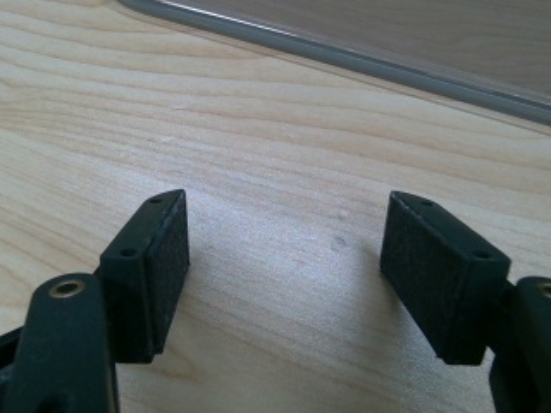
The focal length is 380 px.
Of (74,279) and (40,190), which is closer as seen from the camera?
(74,279)

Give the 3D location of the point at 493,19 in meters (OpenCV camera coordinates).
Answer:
(0.093, -0.080, 0.164)

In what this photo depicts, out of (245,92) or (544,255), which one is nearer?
(544,255)

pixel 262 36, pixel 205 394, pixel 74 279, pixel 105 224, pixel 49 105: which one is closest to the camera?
pixel 74 279

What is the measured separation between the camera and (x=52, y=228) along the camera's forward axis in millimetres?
109

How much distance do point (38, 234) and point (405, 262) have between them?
4.00 inches

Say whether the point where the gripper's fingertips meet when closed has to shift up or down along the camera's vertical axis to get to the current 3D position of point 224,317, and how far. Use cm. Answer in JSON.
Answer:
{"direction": "down", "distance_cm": 2.3}

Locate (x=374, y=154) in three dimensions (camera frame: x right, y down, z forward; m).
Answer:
(0.033, -0.018, 0.128)

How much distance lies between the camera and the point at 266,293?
103 mm

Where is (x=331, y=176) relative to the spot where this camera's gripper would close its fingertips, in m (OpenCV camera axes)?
(0.015, -0.016, 0.010)

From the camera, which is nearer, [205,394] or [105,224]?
[205,394]

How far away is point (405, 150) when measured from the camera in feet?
0.424

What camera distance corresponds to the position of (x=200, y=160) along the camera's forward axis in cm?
12.3

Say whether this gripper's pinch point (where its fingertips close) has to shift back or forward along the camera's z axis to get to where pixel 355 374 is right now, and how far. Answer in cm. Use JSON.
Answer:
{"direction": "back", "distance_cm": 1.9}

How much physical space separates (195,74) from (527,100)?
0.124 meters

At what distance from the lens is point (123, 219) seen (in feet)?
0.364

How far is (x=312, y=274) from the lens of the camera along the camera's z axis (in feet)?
0.348

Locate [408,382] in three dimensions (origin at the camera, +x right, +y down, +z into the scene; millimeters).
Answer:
(33, 44, 94)

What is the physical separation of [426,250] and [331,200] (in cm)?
4.6

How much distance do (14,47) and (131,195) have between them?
0.305 ft

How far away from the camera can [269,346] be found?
0.315ft

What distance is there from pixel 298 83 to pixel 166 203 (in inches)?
3.20

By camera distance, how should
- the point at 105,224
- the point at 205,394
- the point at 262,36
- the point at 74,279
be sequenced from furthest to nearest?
the point at 262,36
the point at 105,224
the point at 205,394
the point at 74,279

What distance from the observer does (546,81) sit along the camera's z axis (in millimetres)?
146

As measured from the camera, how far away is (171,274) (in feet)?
0.256

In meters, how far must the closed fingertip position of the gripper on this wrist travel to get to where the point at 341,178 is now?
0.026
